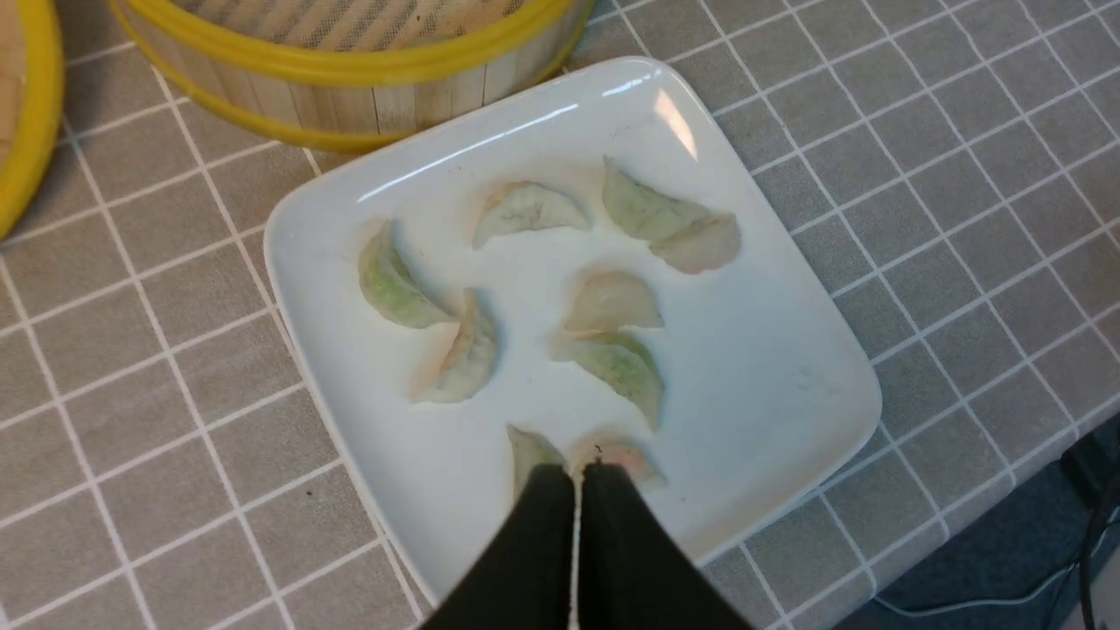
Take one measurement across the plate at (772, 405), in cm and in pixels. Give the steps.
Real size: about 24.3 cm
Opposite edges: (340, 450), (790, 238)
Apparent size = sqrt((790 - 340)^2 + (450 - 238)^2) = 497 px
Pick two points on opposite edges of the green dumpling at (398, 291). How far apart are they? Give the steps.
Real size: about 4.6 cm
Opposite edges: (368, 244), (422, 328)
Apparent size = sqrt((422 - 368)^2 + (328 - 244)^2) = 100 px
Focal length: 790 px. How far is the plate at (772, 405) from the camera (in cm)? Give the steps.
Distance from the camera = focal length * real size / apparent size = 790 * 24.3 / 497 = 38.6 cm
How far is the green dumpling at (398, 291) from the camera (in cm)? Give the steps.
Distance from the camera = focal length * real size / apparent size = 790 * 4.6 / 100 = 36.3 cm
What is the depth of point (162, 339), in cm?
36.1
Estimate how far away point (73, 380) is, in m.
0.350
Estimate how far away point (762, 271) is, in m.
0.409
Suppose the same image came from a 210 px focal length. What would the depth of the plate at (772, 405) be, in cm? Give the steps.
Distance from the camera = focal length * real size / apparent size = 210 * 24.3 / 497 = 10.3 cm
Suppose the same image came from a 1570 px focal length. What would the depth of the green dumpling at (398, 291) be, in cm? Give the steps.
Distance from the camera = focal length * real size / apparent size = 1570 * 4.6 / 100 = 72.2 cm
